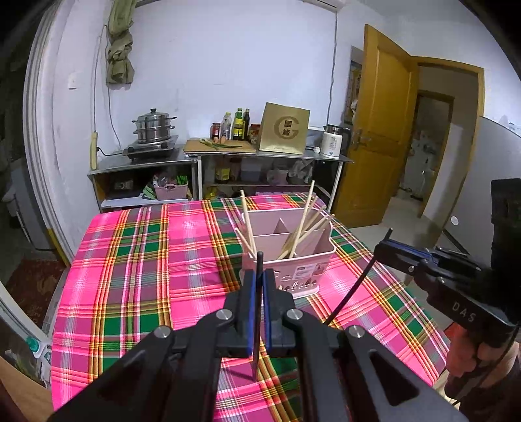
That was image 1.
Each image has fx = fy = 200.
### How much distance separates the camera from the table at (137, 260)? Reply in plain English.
The table at (137, 260) sits about 0.39 m away.

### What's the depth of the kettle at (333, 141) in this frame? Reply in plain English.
It's 1.24 m away.

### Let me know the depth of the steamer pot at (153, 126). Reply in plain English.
Somewhere near 1.03 m.

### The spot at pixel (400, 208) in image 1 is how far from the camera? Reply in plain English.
Close to 2.55 m.

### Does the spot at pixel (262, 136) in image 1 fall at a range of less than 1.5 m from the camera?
yes

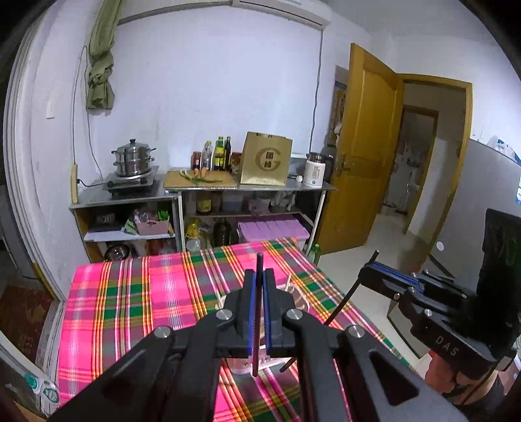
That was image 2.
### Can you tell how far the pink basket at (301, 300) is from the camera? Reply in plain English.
Looks like 0.34 m.

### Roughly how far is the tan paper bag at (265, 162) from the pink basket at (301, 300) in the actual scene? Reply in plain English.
Around 0.97 m.

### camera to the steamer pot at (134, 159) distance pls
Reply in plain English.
I'd say 1.00 m.

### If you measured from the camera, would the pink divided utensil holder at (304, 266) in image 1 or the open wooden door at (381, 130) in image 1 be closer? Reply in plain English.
The pink divided utensil holder is closest.

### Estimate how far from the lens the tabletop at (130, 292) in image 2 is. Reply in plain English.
Close to 0.43 m.

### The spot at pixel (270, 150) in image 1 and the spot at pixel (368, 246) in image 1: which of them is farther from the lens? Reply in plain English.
The spot at pixel (368, 246) in image 1 sits farther back.

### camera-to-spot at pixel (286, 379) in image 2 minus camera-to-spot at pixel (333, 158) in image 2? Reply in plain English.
Something like -1.04 m.

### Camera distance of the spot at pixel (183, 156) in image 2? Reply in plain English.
Estimated at 1.40 m.

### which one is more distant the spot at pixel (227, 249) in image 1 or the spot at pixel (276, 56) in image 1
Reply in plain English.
The spot at pixel (276, 56) in image 1 is farther.

